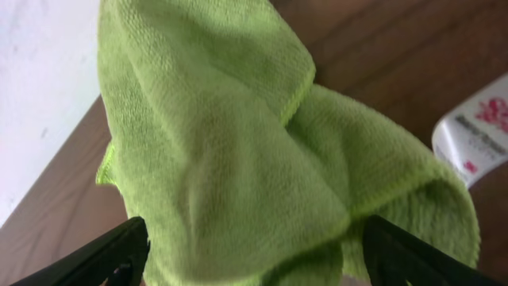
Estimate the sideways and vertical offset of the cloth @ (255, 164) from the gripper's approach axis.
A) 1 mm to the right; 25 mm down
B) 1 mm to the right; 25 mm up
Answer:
B
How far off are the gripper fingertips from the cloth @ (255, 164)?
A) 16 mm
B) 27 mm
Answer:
B
